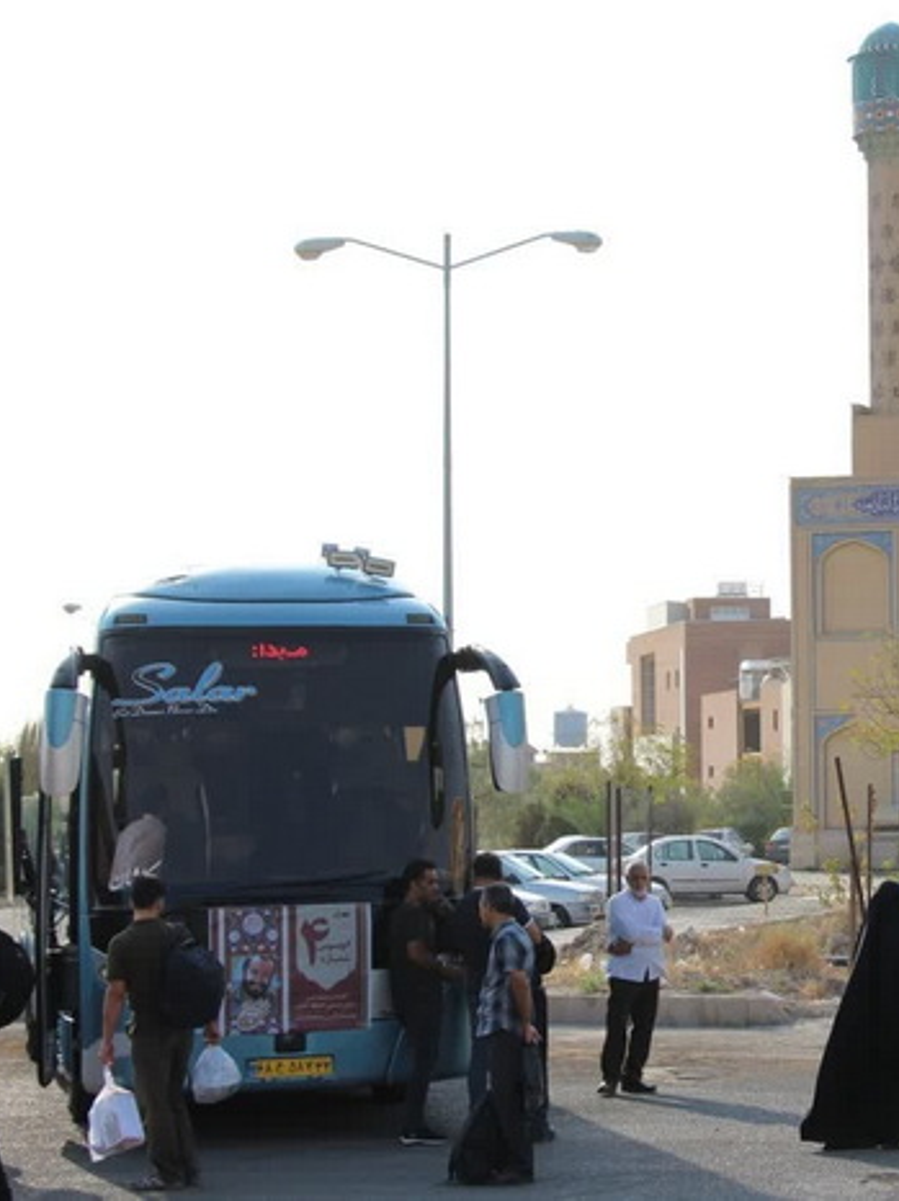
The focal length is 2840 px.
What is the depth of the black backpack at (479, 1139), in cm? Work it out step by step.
Edge pixels: (489, 1095), (459, 1185)
True size ≈ 39.0 cm
Size in the image = √((489 - 459)² + (1185 - 1095)²) = 95 px
Distance from the camera = focal length × true size / size in the image = 2840 × 39.0 / 95 = 1165.9 cm
